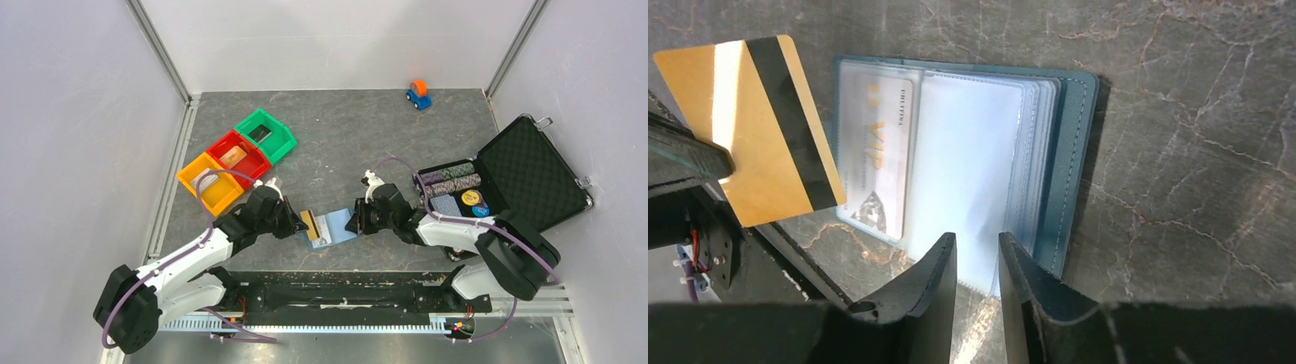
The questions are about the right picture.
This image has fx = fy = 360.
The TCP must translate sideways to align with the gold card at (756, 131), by 10.2 cm to the left.
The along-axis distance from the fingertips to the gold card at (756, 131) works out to 4.5 cm.
